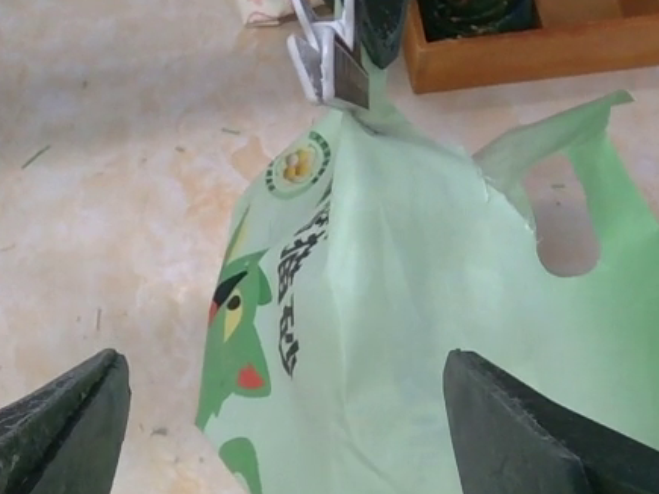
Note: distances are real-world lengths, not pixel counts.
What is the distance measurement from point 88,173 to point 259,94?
0.141m

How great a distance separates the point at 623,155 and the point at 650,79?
73mm

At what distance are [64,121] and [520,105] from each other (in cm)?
34.5

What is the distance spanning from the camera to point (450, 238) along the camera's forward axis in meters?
0.216

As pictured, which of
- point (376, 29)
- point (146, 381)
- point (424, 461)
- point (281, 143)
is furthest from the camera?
point (281, 143)

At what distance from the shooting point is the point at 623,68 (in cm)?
49.9

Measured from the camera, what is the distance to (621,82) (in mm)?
495

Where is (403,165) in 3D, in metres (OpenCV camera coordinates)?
(0.025, -0.027, 0.222)

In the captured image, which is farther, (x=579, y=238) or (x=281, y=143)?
(x=281, y=143)

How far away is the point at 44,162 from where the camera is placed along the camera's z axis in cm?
48.6

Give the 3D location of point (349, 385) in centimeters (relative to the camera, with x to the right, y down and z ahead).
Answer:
(0.5, 4.0, 18.6)

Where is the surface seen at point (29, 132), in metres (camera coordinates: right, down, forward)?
(-0.231, -0.088, 0.499)

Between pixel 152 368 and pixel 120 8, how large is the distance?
31.8 cm

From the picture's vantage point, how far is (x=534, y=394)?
116mm

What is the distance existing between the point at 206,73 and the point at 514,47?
231mm

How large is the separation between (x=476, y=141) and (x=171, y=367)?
0.868 feet

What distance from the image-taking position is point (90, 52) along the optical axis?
0.532m

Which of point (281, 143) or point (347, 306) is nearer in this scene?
point (347, 306)

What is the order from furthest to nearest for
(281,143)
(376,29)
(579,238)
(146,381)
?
(281,143), (579,238), (146,381), (376,29)

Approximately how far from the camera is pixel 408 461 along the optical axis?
183 mm

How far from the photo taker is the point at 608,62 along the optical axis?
490 mm

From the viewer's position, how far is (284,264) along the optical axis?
9.98 inches

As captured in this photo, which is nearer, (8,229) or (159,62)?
(8,229)
